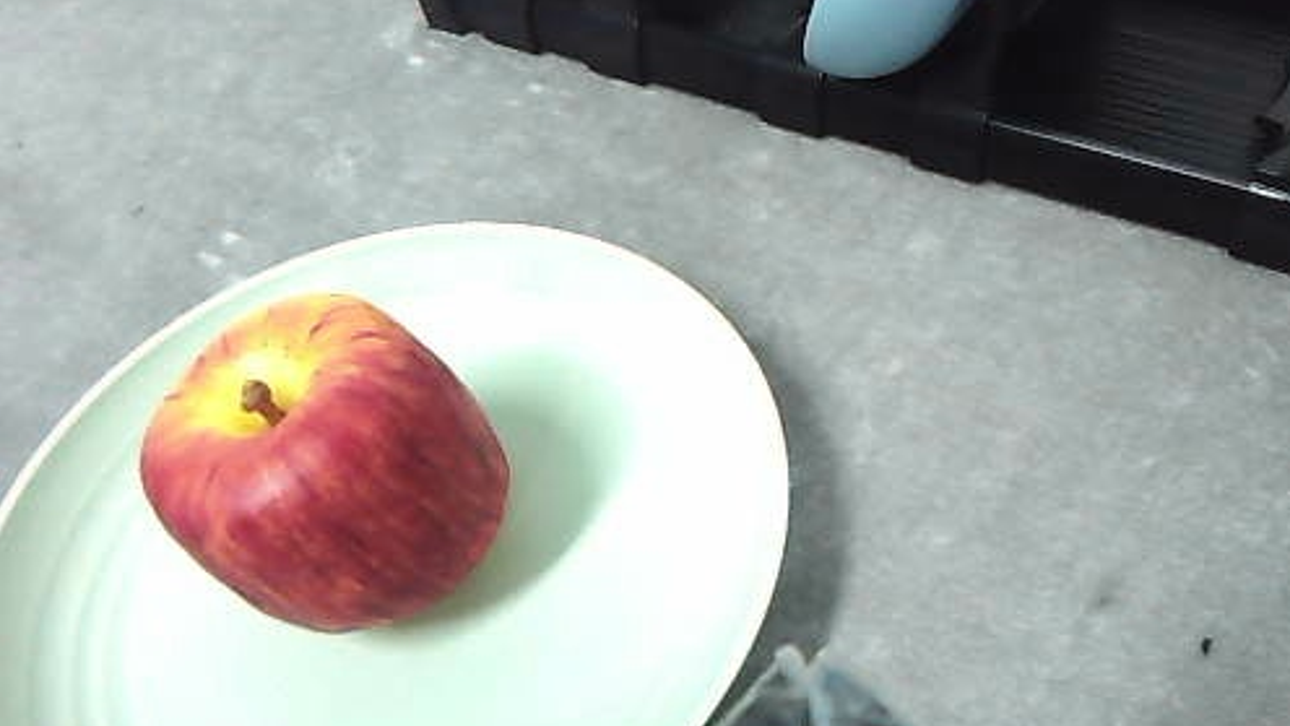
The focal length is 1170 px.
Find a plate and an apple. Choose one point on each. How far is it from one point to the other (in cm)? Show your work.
Plate: at (578, 625), depth: about 28.0 cm
Apple: at (329, 464), depth: about 23.3 cm
Offset across the image: about 5.6 cm
Depth offset = 28.0 - 23.3 = 4.7 cm
Distance = sqrt(offset across the image^2 + depth offset^2) = sqrt(5.6^2 + 4.7^2) = 7.3 cm
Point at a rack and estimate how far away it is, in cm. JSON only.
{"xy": [1127, 94], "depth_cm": 36.4}
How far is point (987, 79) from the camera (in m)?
0.335
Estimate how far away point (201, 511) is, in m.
0.233
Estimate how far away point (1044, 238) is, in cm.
34.1
